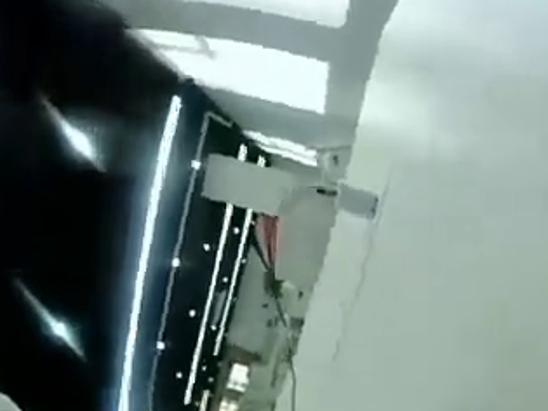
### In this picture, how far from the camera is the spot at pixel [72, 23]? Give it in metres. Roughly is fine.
2.4 m

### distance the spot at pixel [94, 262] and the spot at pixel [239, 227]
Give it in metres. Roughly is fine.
2.7 m

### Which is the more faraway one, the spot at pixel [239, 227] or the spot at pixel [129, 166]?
The spot at pixel [239, 227]

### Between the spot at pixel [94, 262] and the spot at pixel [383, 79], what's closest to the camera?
The spot at pixel [383, 79]

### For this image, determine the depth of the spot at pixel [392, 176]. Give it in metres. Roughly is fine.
0.4 m

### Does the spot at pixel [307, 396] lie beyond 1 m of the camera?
No

